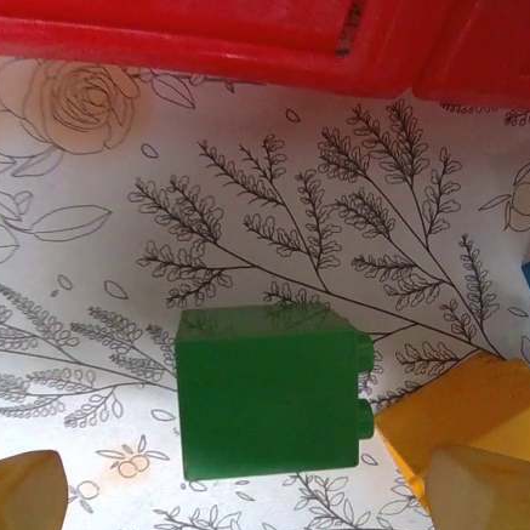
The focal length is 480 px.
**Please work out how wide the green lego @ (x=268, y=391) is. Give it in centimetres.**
3.8 cm

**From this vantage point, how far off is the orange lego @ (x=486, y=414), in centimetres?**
11.0 cm

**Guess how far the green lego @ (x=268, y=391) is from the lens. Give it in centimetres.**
9.9 cm

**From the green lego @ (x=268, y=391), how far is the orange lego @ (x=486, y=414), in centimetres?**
5.4 cm

